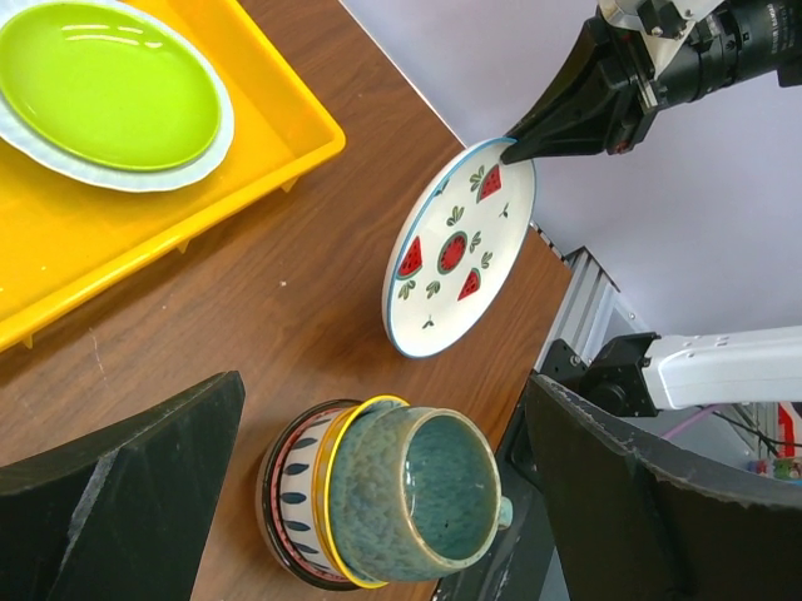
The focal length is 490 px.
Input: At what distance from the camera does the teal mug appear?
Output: ~35.8 cm.
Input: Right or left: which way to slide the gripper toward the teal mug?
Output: Right.
